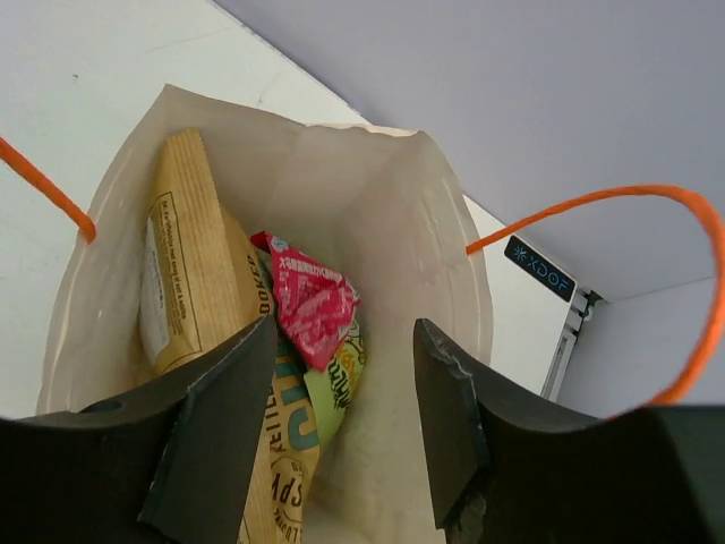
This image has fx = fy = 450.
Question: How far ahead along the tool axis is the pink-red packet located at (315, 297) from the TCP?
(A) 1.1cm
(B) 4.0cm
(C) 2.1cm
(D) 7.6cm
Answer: (D)

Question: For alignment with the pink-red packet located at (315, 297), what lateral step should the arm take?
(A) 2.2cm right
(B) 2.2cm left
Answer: (B)

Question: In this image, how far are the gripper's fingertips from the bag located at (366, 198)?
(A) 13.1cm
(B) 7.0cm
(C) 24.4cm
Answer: (A)

